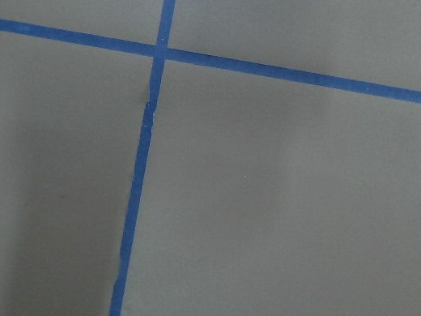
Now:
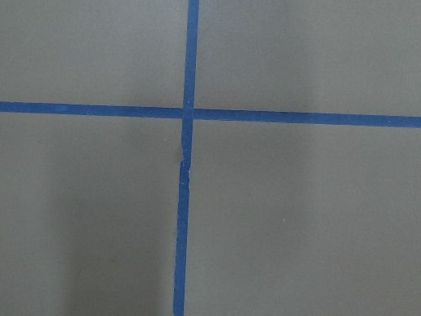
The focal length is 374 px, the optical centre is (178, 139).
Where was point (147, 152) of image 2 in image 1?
[112, 88]
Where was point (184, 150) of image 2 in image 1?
[151, 91]
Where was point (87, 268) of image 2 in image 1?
[35, 201]
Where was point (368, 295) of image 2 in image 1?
[317, 260]
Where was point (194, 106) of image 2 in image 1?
[168, 45]
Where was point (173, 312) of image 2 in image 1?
[119, 255]
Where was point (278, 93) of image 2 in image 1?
[258, 43]
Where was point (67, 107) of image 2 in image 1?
[30, 27]
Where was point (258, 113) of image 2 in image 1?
[235, 61]
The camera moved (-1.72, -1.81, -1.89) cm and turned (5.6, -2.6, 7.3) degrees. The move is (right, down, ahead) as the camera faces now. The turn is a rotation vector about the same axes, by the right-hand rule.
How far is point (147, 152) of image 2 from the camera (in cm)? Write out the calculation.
In image 1: (112, 88)
Lens distortion: small
Corrected for the turn = (112, 88) rotated by (-5.6, 2.6, -7.3) degrees = (126, 133)
Parallax in x = 126 - 147 = -21 px
Pixels from centre = 126 - 178 = -52 px
Depth = (focal length * move right - pixels from centre * move ahead) / parallax = (374 * (-1.72) - (-52) * (-1.89)) / (-21) = (-643.28 - 98.28) / (-21) = -741.56 / (-21) = 35.3 cm
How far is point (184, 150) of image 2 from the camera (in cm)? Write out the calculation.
In image 1: (151, 91)
Lens distortion: small
Corrected for the turn = (151, 91) rotated by (-5.6, 2.6, -7.3) degrees = (165, 130)
Parallax in y = 130 - 150 = -20 px
Pixels from centre = 130 - 139 = -9 px
Depth = (focal length * move down - pixels from centre * move ahead) / parallax = (374 * (-1.81) - (-9) * (-1.89)) / (-20) = (-676.94 - 17.01) / (-20) = -693.95 / (-20) = 34.7 cm
